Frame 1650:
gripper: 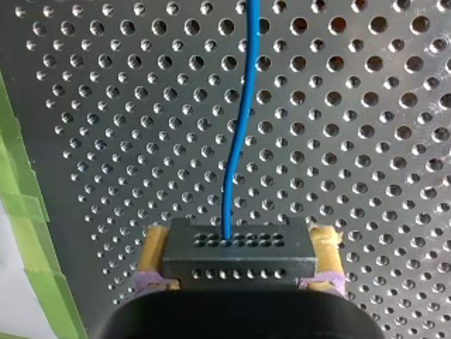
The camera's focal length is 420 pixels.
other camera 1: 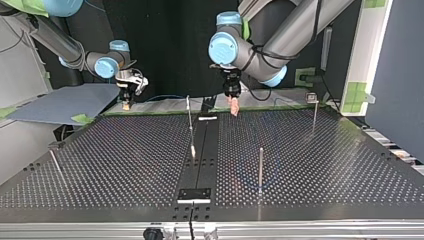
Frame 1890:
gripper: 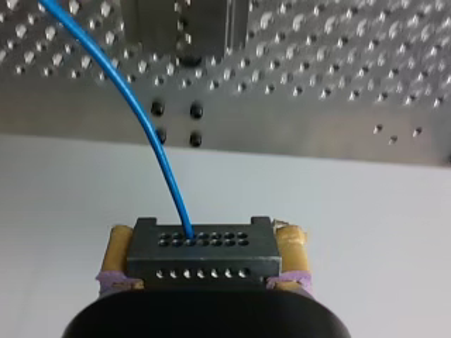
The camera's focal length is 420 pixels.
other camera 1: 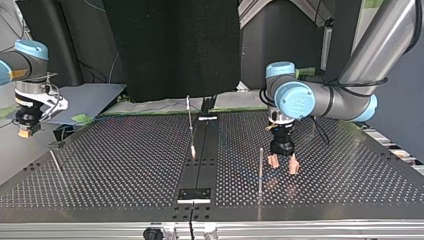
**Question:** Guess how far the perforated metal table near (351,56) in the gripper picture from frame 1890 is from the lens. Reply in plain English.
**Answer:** It's 0.289 m away.

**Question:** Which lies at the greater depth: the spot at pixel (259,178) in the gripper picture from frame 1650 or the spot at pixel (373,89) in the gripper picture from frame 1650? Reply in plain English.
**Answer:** It's the spot at pixel (259,178) in the gripper picture from frame 1650.

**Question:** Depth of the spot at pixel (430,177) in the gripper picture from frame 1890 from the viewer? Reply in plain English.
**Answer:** Roughly 0.369 m.

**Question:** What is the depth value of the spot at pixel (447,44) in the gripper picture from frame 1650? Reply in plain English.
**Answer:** About 0.214 m.

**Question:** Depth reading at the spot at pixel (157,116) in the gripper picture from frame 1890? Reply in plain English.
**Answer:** Roughly 0.328 m from the viewpoint.

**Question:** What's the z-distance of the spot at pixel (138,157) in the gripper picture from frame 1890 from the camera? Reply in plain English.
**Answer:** The spot at pixel (138,157) in the gripper picture from frame 1890 sits about 0.368 m away.

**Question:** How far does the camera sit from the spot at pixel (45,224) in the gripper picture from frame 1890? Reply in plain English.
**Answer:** Depth: 0.458 m.

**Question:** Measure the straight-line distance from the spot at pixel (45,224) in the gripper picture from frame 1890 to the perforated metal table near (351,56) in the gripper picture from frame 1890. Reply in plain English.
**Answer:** About 0.355 m, straight-line.

